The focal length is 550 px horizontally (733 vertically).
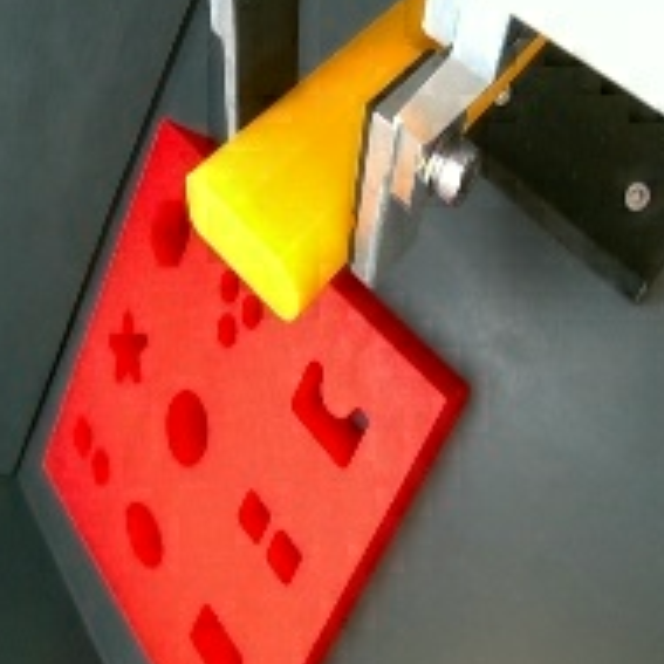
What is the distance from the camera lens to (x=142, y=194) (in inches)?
14.23

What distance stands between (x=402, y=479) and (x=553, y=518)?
0.266ft

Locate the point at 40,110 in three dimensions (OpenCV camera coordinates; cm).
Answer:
(-22.4, -12.8, 39.7)

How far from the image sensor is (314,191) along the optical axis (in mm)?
144

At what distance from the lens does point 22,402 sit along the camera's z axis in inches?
19.13

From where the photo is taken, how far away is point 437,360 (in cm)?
31.1

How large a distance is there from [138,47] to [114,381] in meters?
0.190

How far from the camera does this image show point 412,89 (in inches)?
4.77

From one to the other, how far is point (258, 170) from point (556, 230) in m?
0.146

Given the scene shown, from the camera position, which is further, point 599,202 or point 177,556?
point 177,556

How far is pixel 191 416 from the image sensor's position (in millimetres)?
369

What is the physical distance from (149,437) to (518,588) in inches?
9.10

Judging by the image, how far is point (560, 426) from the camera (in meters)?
0.292

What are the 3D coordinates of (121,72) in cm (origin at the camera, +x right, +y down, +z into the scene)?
(-16.1, -15.0, 40.1)

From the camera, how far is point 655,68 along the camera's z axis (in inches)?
2.53

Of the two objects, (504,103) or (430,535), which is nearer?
(504,103)

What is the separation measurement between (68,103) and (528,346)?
350mm

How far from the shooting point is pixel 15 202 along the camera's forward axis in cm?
41.8

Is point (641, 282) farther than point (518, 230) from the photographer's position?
No

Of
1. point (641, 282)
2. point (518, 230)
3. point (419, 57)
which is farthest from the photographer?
point (518, 230)

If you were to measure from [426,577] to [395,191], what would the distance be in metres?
0.241

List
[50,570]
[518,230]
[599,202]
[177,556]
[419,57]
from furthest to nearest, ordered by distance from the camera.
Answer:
[50,570]
[177,556]
[518,230]
[599,202]
[419,57]

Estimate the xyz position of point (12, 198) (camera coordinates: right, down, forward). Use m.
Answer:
(-0.257, -0.080, 0.416)
